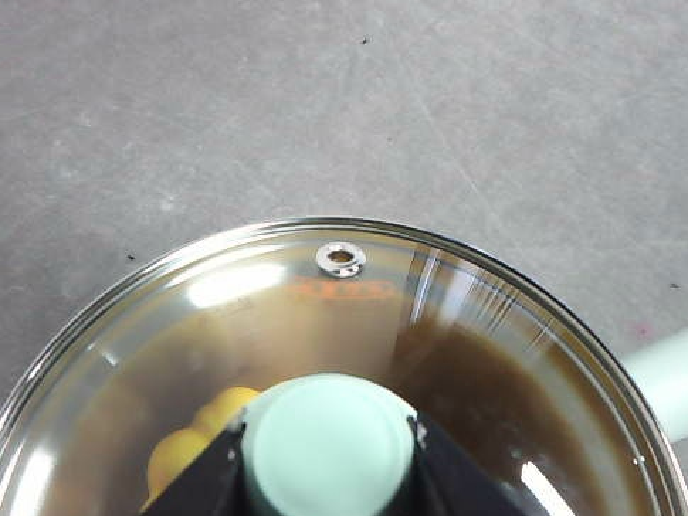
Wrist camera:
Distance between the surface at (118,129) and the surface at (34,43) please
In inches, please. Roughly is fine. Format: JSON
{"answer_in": 4}
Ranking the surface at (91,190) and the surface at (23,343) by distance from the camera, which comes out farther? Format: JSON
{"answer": "surface at (91,190)"}
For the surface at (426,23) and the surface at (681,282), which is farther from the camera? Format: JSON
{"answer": "surface at (426,23)"}
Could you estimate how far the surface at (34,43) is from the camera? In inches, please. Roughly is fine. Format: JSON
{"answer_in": 17}
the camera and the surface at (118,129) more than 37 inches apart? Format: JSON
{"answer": false}
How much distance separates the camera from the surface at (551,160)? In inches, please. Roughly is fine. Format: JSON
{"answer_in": 16}
